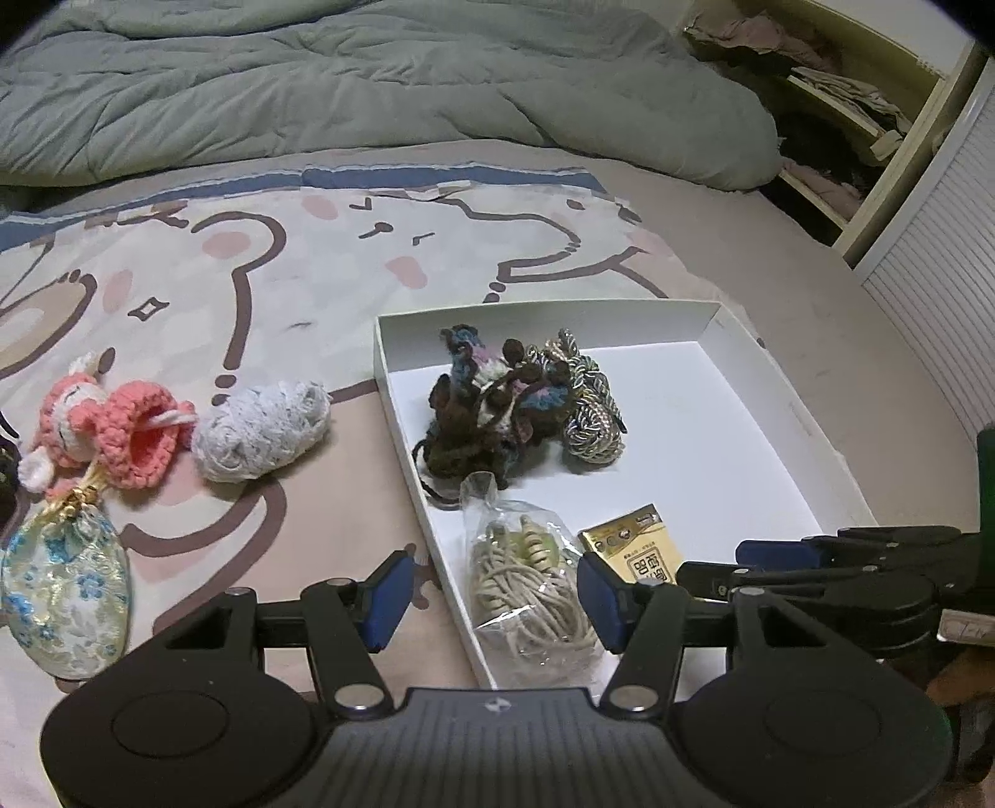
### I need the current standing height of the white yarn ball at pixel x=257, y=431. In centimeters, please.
It's 4 cm tall.

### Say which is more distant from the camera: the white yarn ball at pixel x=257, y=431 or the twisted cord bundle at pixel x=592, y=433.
I'd go with the twisted cord bundle.

